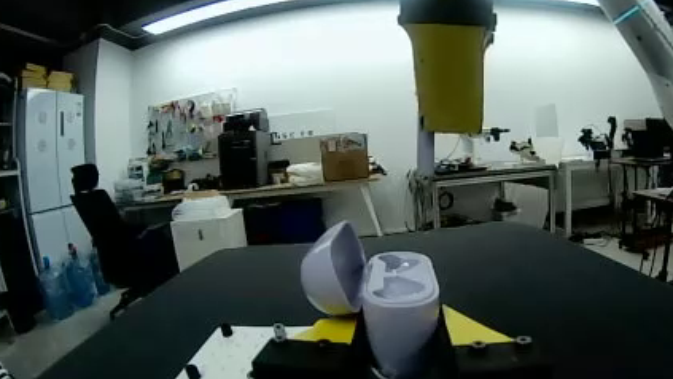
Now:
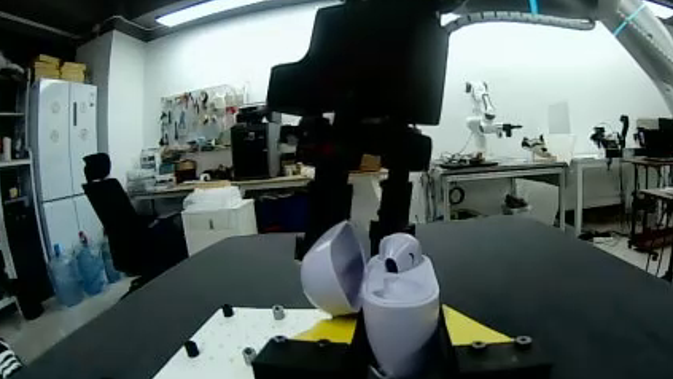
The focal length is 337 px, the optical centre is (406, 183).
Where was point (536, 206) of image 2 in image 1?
[526, 209]
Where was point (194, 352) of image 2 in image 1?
[196, 376]
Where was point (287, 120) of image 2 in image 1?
[274, 127]
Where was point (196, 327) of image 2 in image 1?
[195, 348]
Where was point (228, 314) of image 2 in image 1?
[227, 333]
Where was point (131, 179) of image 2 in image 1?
[119, 189]
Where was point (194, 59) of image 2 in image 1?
[181, 67]
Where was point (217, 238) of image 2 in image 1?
[208, 249]
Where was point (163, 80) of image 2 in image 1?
[149, 89]
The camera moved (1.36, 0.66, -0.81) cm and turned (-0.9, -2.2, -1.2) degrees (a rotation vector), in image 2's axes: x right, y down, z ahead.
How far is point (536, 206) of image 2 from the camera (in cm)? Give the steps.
Same point in image 1: (526, 209)
Lens distortion: too large to triangulate
Depth by eye ≈ 308.6 cm
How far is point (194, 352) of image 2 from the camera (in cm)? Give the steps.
Same point in image 1: (196, 376)
Lens distortion: too large to triangulate
Depth by eye ≈ 21.7 cm
